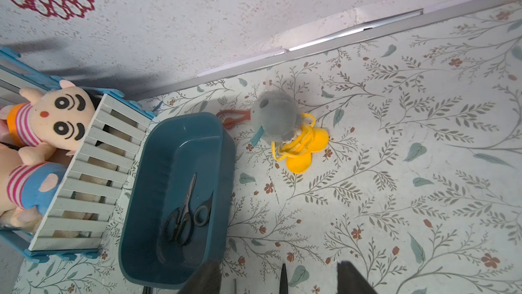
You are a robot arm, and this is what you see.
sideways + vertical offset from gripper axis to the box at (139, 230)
The gripper should go 9.2 in left and 7.1 in down.
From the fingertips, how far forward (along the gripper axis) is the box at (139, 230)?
Still 7.9 in.
